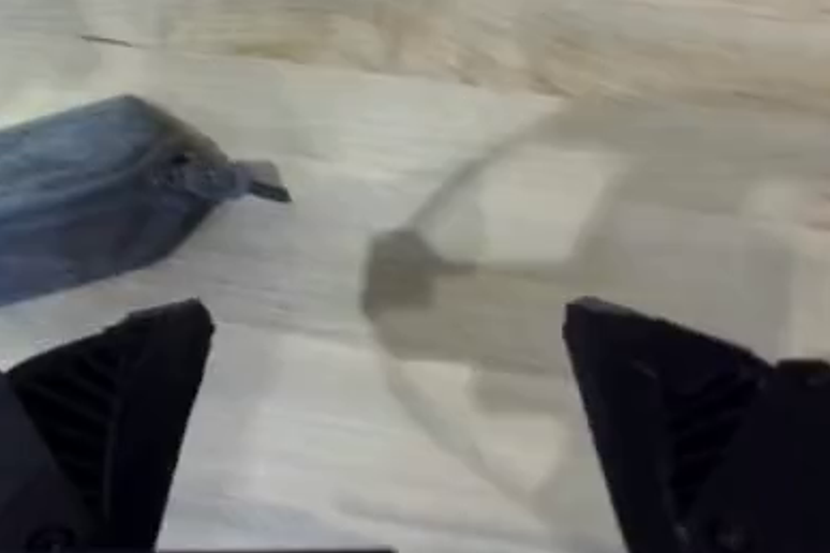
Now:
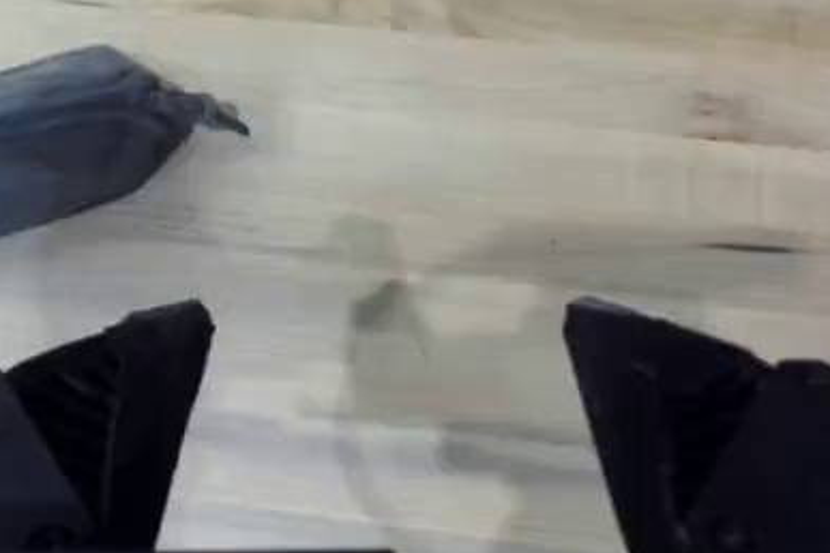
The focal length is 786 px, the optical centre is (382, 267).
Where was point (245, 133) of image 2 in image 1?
[285, 200]
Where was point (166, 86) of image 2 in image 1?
[194, 154]
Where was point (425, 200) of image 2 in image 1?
[490, 286]
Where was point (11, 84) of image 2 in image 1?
[19, 161]
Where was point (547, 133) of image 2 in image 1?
[640, 215]
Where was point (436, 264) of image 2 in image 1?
[499, 360]
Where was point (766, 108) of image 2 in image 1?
out of view
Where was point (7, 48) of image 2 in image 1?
[25, 90]
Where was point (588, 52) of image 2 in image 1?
[698, 118]
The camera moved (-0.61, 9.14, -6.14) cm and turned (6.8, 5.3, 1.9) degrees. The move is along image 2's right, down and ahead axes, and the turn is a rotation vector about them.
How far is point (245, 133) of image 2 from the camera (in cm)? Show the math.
Same point in image 1: (285, 200)
Lens distortion: small
With the camera's turn undone = (285, 200) rotated by (-6.8, -5.3, -1.9) degrees = (210, 298)
Parallax in y = 298 - 133 = 165 px
Pixels from centre = 298 - 267 = 31 px
Depth = (focal length * move down - pixels from centre * move ahead) / parallax = (786 * 9.14 - 31 * (-6.14)) / 165 = (7184.04 - (-190.34)) / 165 = 7374.38 / 165 = 44.7 cm
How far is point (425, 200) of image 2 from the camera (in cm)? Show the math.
Same point in image 1: (490, 286)
Lens distortion: small
With the camera's turn undone = (490, 286) rotated by (-6.8, -5.3, -1.9) degrees = (419, 377)
Parallax in y = 377 - 200 = 177 px
Pixels from centre = 377 - 267 = 110 px
Depth = (focal length * move down - pixels from centre * move ahead) / parallax = (786 * 9.14 - 110 * (-6.14)) / 177 = (7184.04 - (-675.4)) / 177 = 7859.44 / 177 = 44.4 cm
